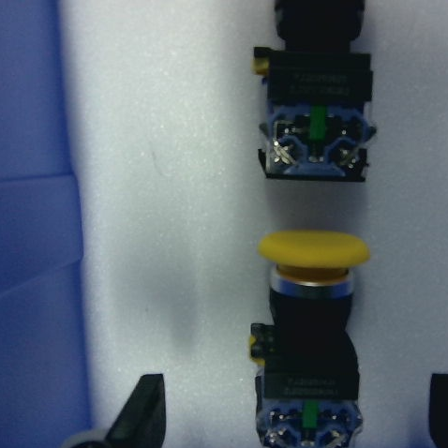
Must the gripper travel right to line up horizontally with the blue bin at (x=26, y=384), which stays where it is? (yes/no)
Answer:
no
In this wrist-camera shot, is the yellow cap at (x=309, y=248) to the right or the left of the blue bin at (x=26, y=384)?
Answer:
right
Using the yellow cap at (x=309, y=248) as the anchor, which vertical direction in the image is the blue bin at (x=26, y=384)? Answer up or down.
Answer:
down
